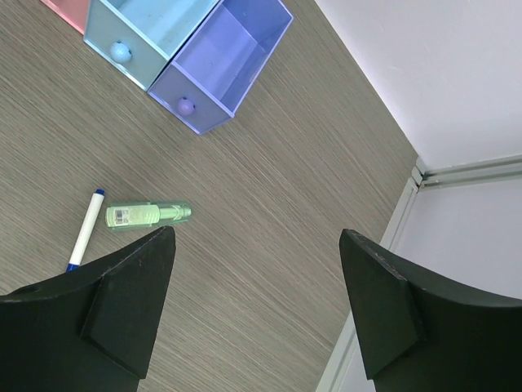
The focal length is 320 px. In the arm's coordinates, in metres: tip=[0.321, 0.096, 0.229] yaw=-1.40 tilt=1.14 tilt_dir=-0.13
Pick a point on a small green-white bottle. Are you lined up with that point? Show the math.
Small green-white bottle: at (131, 216)
Where the gripper would land if lowered straight down: (143, 243)
Gap right in the picture ~ -0.017 m
Gap up in the picture ~ 0.025 m
Picture right, in the arm's axes = (cos(yaw), sin(yaw)) = (cos(-1.40), sin(-1.40)) = (0.170, -0.985)
Picture up, in the arm's axes = (-sin(yaw), cos(yaw)) = (0.985, 0.170)
Move = gap right * picture right + gap up * picture up = -0.017 * (0.170, -0.985) + 0.025 * (0.985, 0.170) = (0.022, 0.021) m
New position = tip + move = (0.321, 0.096) + (0.022, 0.021) = (0.343, 0.117) m
Length of the move = sqrt(0.022**2 + 0.021**2) = 0.030 m
Lined up (within 0.02 m)? 0.030 >= 0.02, so no
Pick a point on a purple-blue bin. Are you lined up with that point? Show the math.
Purple-blue bin: at (231, 69)
Where the gripper would land if lowered straight down: (143, 243)
Gap right in the picture ~ 0.088 m
Gap up in the picture ~ 0.219 m
Picture right, in the arm's axes = (cos(yaw), sin(yaw)) = (cos(-1.40), sin(-1.40)) = (0.170, -0.985)
Picture up, in the arm's axes = (-sin(yaw), cos(yaw)) = (0.985, 0.170)
Move = gap right * picture right + gap up * picture up = 0.088 * (0.170, -0.985) + 0.219 * (0.985, 0.170) = (0.231, -0.049) m
New position = tip + move = (0.321, 0.096) + (0.231, -0.049) = (0.552, 0.047) m
Length of the move = sqrt(0.231**2 + (-0.049)**2) = 0.236 m
Lined up (within 0.02 m)? 0.236 >= 0.02, so no
